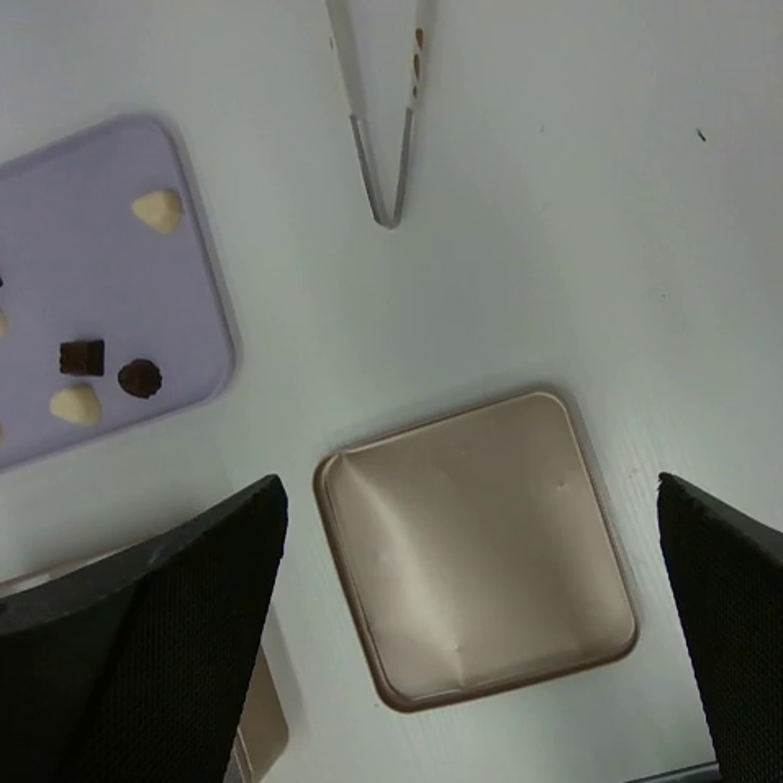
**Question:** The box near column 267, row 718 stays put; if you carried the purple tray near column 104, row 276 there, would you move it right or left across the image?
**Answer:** right

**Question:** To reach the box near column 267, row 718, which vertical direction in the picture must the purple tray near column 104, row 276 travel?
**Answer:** down

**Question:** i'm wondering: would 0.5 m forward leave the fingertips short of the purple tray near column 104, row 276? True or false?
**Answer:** False

